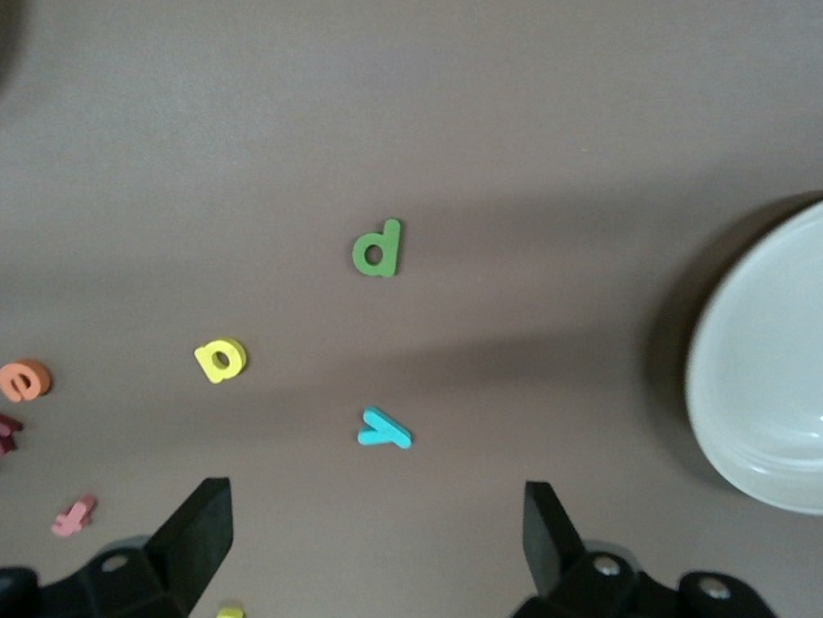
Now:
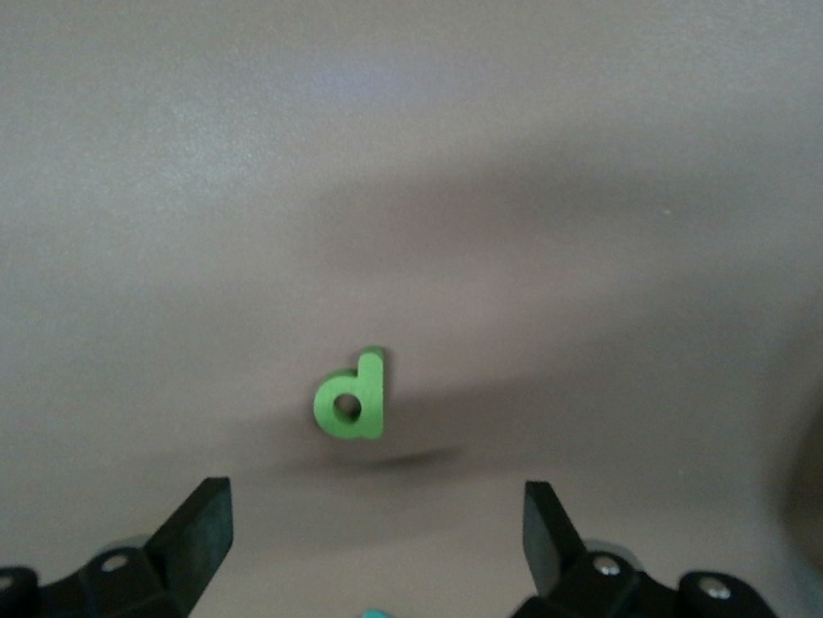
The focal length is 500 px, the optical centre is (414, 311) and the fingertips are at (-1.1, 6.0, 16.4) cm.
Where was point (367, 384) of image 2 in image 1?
[388, 240]
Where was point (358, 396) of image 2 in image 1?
[382, 247]
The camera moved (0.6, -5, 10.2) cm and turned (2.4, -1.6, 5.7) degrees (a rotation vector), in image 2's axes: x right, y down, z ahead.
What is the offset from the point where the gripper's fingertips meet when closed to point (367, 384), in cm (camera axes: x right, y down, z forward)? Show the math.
In image 1: (388, 240)
Lens distortion: small
Corrected for the turn = (388, 240) rotated by (-2.4, 1.6, -5.7) degrees = (396, 264)
Parallax in y = 264 - 384 = -120 px
Pixels from centre = 264 - 311 = -47 px
Depth = (focal length * move down - pixels from centre * move ahead) / parallax = (500 * (-5) - (-47) * 10.2) / (-120) = (-2500 - (-479.4)) / (-120) = -2020.6 / (-120) = 16.8 cm
Right of the camera = (x - centre x) * depth / focal length = (367 - 414) * 16.8 / 500 = -1.6 cm
Down from the camera = (y - centre y) * depth / focal length = (384 - 311) * 16.8 / 500 = 2.5 cm
Offset = (right, down, depth) - fingertips = (-1.6, 2.5, 16.8) - (-1.1, 6.0, 16.4) = (-0.5, -3.5, 0.4) cm
Between the fingers? no
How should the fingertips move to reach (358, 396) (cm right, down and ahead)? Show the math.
In image 1: (382, 247)
Lens distortion: small
Corrected for the turn = (382, 247) rotated by (-2.4, 1.6, -5.7) degrees = (391, 271)
Parallax in y = 271 - 396 = -125 px
Pixels from centre = 271 - 311 = -40 px
Depth = (focal length * move down - pixels from centre * move ahead) / parallax = (500 * (-5) - (-40) * 10.2) / (-125) = (-2500 - (-408)) / (-125) = -2092 / (-125) = 16.7 cm
Right of the camera = (x - centre x) * depth / focal length = (358 - 414) * 16.7 / 500 = -1.9 cm
Down from the camera = (y - centre y) * depth / focal length = (396 - 311) * 16.7 / 500 = 2.8 cm
Offset = (right, down, depth) - fingertips = (-1.9, 2.8, 16.7) - (-1.1, 6.0, 16.4) = (-0.8, -3.2, 0.3) cm
Between the fingers? no
